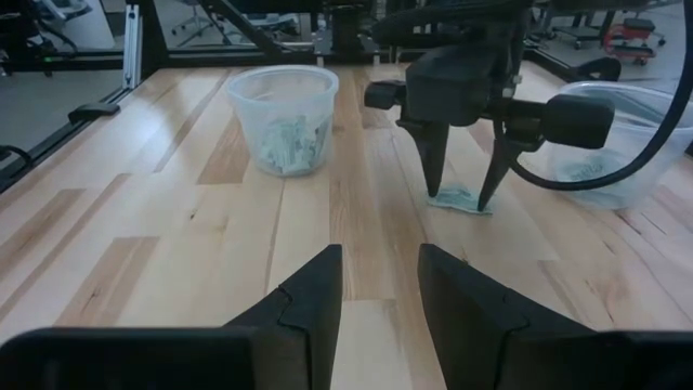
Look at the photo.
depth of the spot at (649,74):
343.4 centimeters
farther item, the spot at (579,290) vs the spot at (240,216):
the spot at (240,216)
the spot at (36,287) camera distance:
24.7 centimeters
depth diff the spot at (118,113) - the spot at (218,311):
27.3 centimeters
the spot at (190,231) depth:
29.5 centimeters
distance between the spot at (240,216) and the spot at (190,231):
4.3 centimeters
